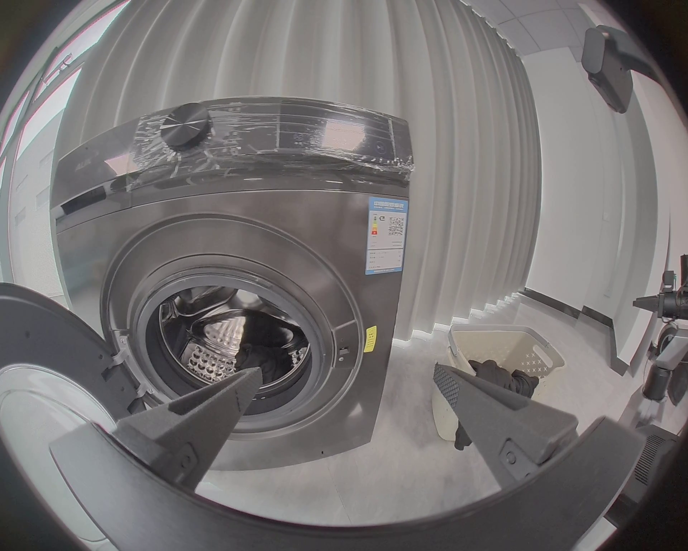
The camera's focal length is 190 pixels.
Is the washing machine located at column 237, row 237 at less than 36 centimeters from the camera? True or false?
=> True.
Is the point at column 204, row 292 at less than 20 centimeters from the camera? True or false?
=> False.
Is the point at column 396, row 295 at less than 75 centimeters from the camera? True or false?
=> True.
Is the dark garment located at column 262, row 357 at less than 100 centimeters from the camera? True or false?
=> True.
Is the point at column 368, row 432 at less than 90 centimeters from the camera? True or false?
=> True.
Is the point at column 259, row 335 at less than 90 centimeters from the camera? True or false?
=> True.
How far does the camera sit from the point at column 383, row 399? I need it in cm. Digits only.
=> 66.0
